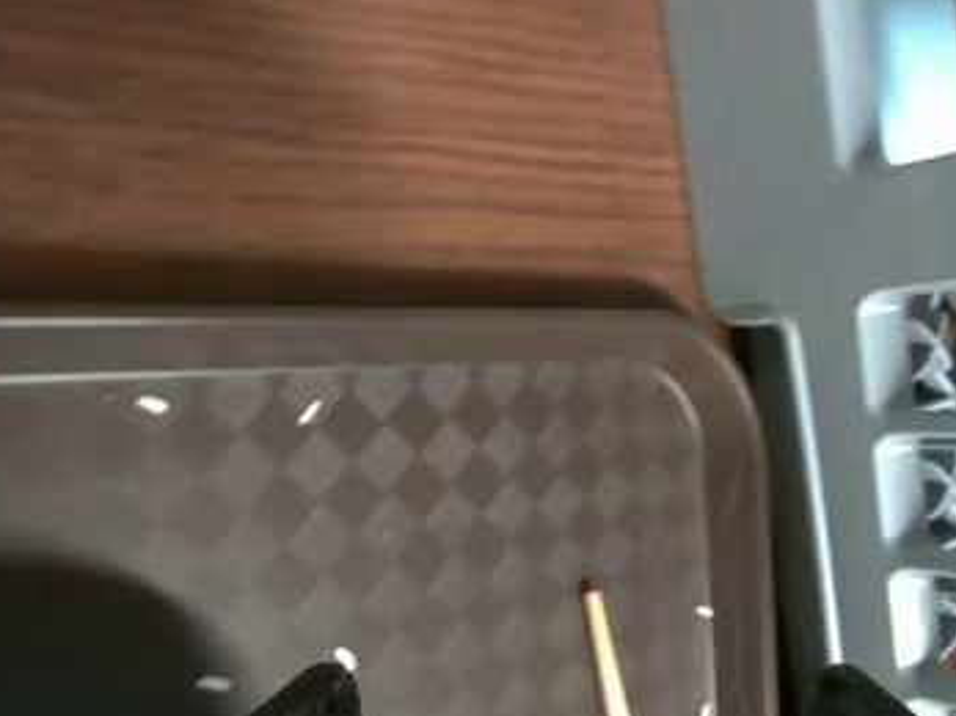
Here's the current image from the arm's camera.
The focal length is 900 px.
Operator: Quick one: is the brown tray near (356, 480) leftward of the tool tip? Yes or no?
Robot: Yes.
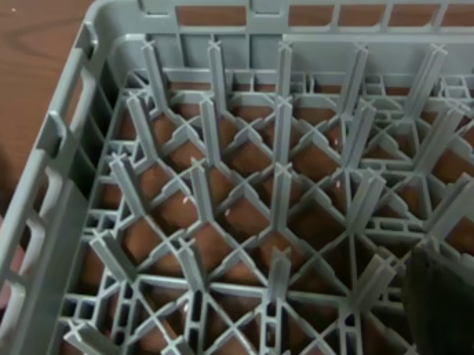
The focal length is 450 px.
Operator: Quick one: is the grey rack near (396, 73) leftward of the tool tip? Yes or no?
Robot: No.
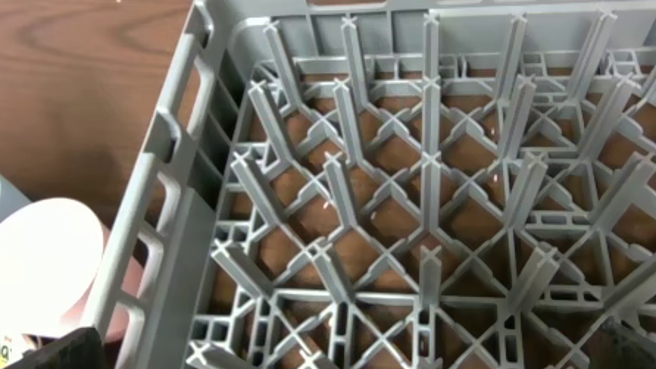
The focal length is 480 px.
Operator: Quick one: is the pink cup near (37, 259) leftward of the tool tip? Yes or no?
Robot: Yes.
